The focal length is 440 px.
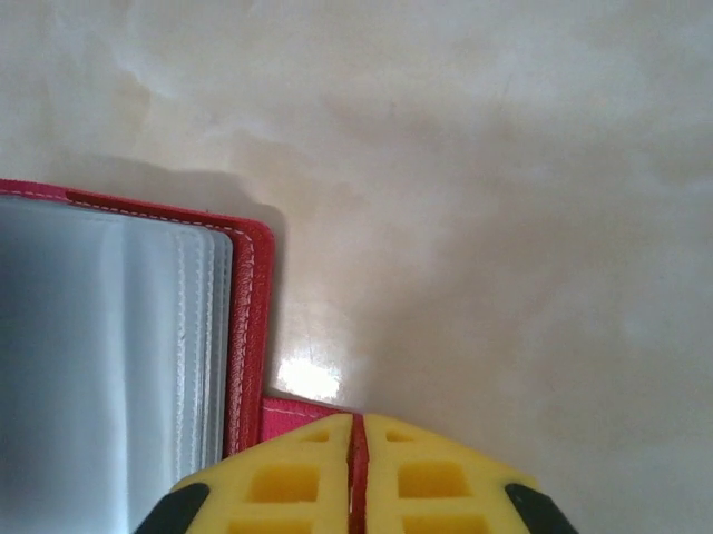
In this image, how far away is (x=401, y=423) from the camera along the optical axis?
84mm

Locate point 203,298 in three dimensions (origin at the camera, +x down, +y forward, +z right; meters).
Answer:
(0.005, 0.085, -0.030)

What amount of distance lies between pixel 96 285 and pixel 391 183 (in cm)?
6.4

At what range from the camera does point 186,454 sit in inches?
3.62

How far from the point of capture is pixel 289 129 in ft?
0.302

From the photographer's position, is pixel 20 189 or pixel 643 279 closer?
pixel 643 279

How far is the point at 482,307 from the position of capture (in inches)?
3.37

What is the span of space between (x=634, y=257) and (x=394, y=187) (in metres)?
0.045

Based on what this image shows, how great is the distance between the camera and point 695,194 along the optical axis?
0.239 ft

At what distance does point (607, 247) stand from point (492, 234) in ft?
0.065

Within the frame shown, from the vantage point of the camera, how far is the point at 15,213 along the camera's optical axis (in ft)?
0.303

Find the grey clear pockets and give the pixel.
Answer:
(111, 367)

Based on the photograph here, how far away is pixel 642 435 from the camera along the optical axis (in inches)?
3.17

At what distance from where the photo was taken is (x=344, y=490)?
0.063 m

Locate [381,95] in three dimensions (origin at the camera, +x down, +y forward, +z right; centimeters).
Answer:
(-3.5, 8.5, 0.5)
